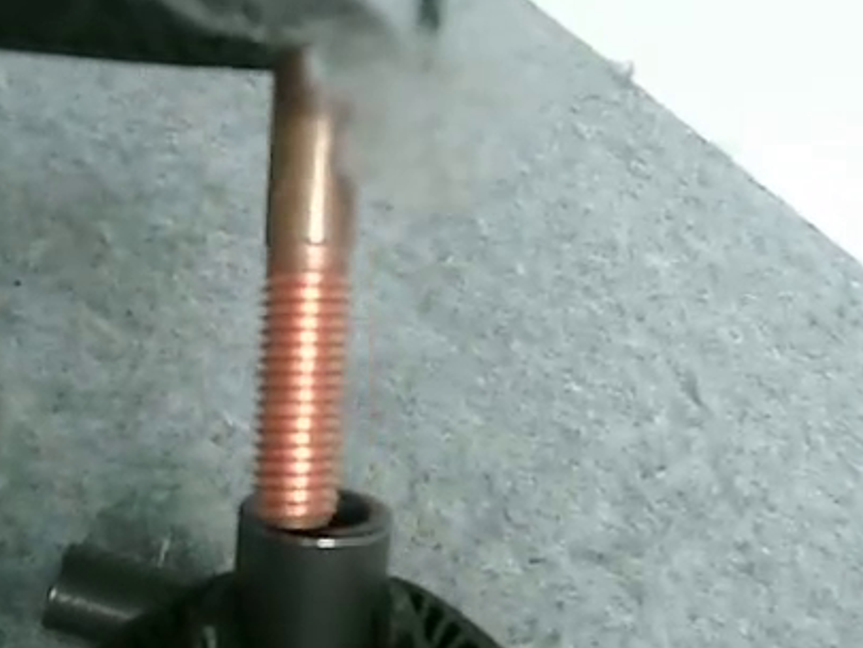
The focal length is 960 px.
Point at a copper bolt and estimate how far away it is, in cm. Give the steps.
Pixel: (307, 188)
Edge pixels: (297, 528), (316, 83)
Span in the image = √((316 − 297)² + (528 − 83)²) = 445 px
Physical span ≈ 5.3 cm
Distance = focal length × physical span / span in the image = 960 × 5.3 / 445 = 11.4 cm
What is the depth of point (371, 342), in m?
0.27
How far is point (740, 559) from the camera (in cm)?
27.1
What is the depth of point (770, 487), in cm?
29.6
